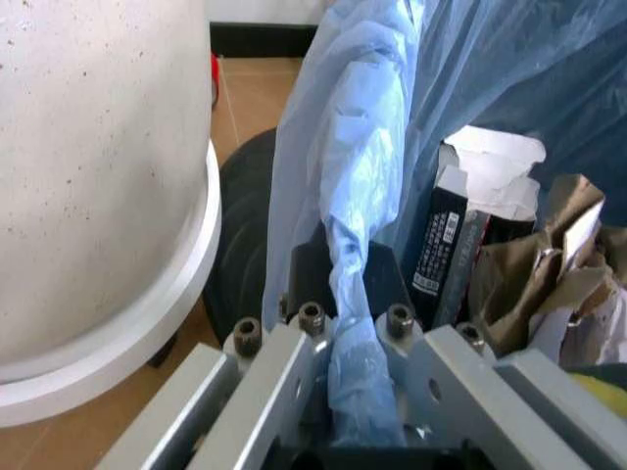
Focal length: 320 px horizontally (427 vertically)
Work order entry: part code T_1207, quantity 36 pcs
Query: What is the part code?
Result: T_1207
Query: Verify: the point at (257, 246) has smaller depth from the camera than the blue bag at (345, 322). True or false?
Result: false
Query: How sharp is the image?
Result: Slightly soft, but mostly clear
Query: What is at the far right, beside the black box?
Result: It is a piece of crumpled brown paper or cardboard.
Query: So how far away from us is the point at (180, 264) in this picture?
Result: The camera depth at the point at (180, 264) is 350 millimetres.
Query: Could you work out the distance between the point at (257, 246) and the blue bag at (345, 322)?
Result: The point at (257, 246) and the blue bag at (345, 322) are 372 millimetres apart.
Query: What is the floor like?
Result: Brown tiles
